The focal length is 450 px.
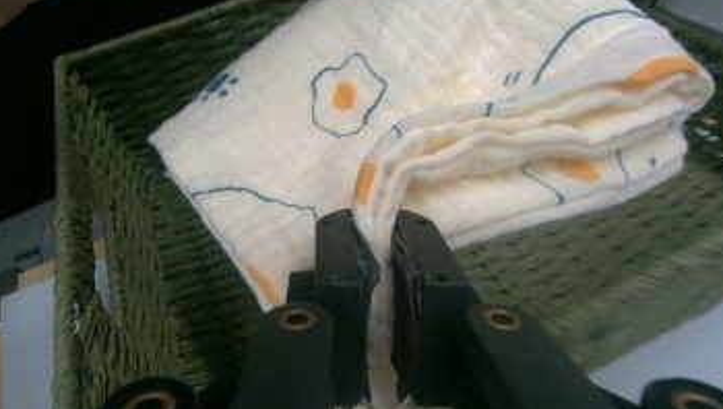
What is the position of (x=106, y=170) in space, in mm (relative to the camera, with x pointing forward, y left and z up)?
(250, 148, 20)

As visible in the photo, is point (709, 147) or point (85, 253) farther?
point (709, 147)

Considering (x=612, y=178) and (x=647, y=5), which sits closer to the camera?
(x=612, y=178)

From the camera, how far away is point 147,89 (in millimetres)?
284

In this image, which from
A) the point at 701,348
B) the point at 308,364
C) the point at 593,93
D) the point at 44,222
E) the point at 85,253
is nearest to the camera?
the point at 308,364

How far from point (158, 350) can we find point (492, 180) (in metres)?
0.18

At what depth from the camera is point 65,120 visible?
0.689 feet

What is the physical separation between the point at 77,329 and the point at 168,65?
0.622ft

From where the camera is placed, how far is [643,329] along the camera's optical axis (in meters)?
0.21

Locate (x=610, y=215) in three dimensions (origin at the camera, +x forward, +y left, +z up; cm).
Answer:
(29.3, -15.6, -0.7)

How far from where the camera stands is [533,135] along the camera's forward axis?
128 mm

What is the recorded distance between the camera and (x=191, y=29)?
0.27 metres

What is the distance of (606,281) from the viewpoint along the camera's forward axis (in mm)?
262

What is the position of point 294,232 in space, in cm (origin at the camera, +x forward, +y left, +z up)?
(13.2, 2.0, -0.8)

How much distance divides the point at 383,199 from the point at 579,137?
65mm

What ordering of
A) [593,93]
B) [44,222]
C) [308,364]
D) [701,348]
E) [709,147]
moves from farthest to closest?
[44,222] > [709,147] > [701,348] > [593,93] > [308,364]

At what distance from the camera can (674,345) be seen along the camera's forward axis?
0.24 meters

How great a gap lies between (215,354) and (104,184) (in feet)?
0.36

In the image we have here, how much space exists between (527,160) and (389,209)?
0.175ft

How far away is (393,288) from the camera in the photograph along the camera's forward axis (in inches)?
3.61

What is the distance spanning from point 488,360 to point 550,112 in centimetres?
9.2

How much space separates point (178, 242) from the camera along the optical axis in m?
0.30

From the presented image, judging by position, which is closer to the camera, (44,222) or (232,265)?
(232,265)
